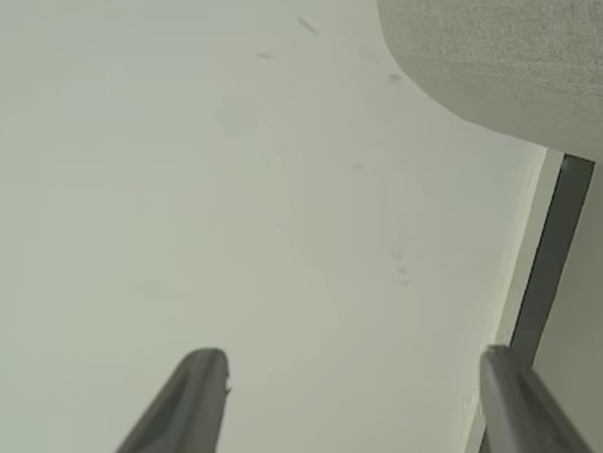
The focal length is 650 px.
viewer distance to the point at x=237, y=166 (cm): 68
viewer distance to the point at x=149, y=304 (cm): 70
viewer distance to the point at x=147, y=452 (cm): 8
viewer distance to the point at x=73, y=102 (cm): 63
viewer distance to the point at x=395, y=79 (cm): 69
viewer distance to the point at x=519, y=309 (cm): 79
